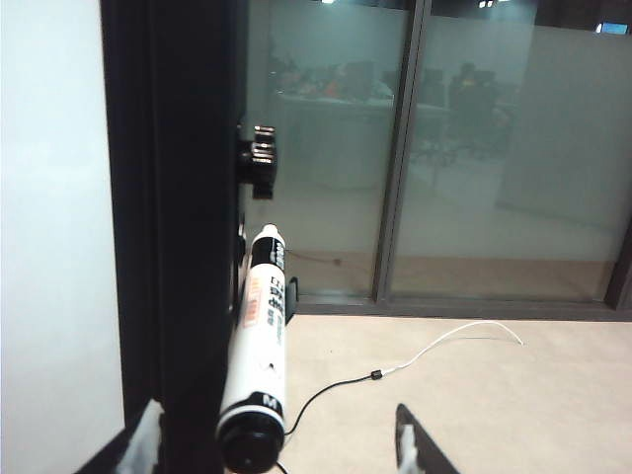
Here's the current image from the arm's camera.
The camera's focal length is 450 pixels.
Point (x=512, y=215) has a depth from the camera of 1.75 m.
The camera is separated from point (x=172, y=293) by 0.13 m.
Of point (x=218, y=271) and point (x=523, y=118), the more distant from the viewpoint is point (x=523, y=118).
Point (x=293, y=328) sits 1.68 m from the camera.
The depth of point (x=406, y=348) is 1.63 m.
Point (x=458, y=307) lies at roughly 1.82 m from the camera.
